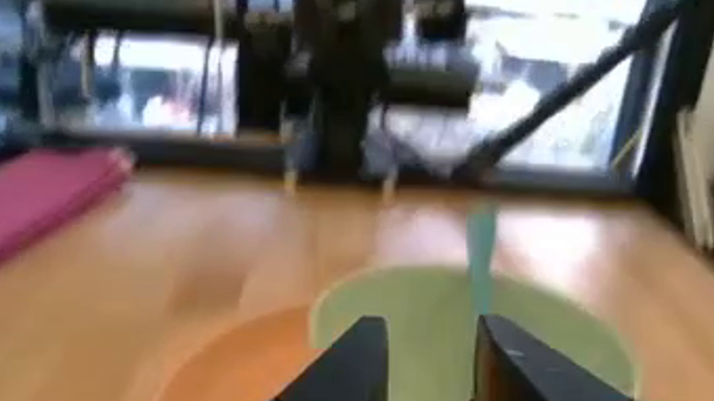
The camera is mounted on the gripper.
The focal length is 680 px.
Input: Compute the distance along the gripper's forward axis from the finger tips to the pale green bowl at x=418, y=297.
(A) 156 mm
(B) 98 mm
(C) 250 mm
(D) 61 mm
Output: C
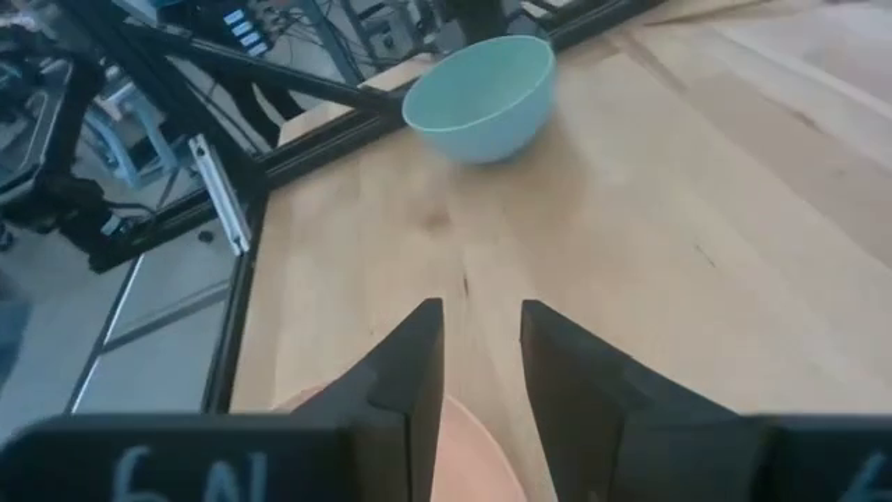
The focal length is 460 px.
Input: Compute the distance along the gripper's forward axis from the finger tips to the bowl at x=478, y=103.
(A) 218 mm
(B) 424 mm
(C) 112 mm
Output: B
